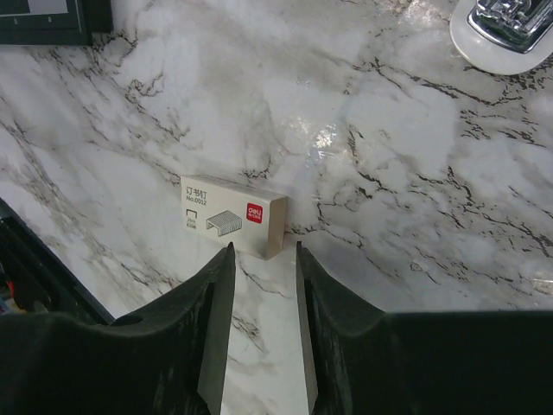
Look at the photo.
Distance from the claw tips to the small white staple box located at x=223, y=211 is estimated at 3.2 cm.
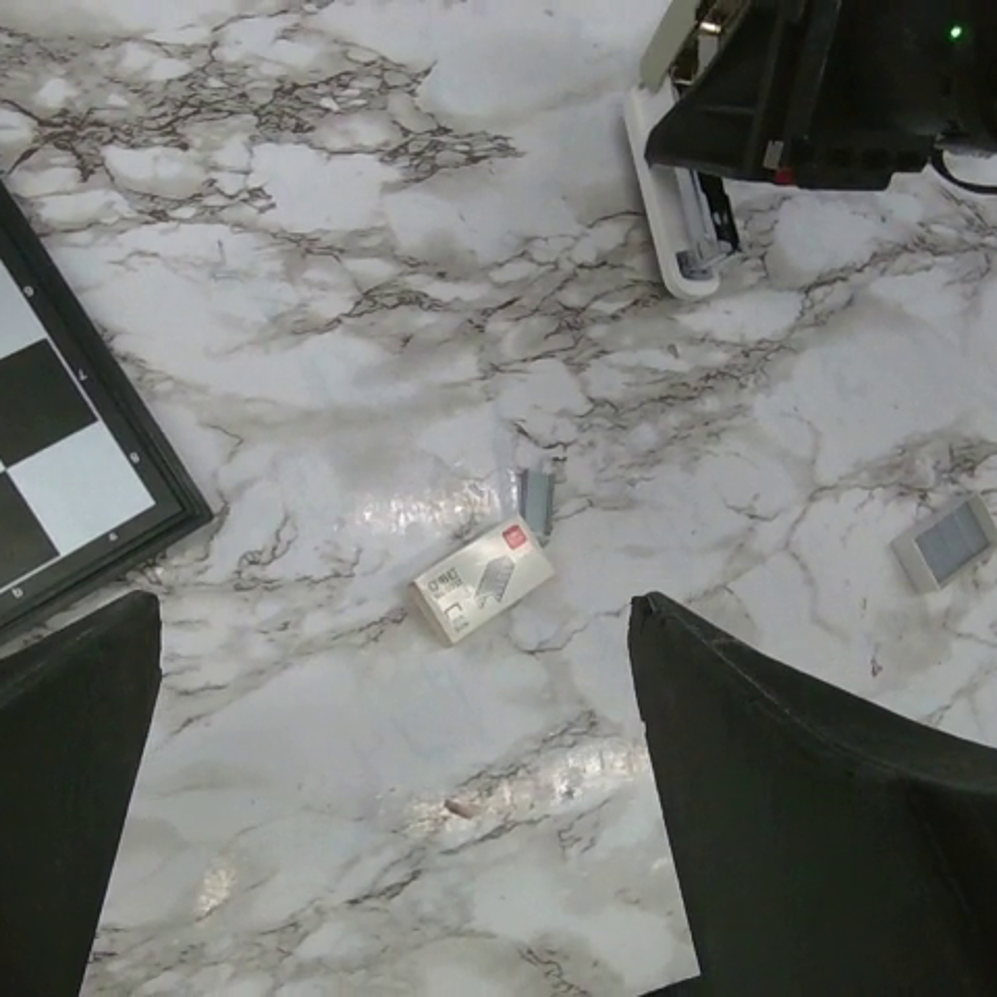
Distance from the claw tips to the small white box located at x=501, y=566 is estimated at 18.5 cm.
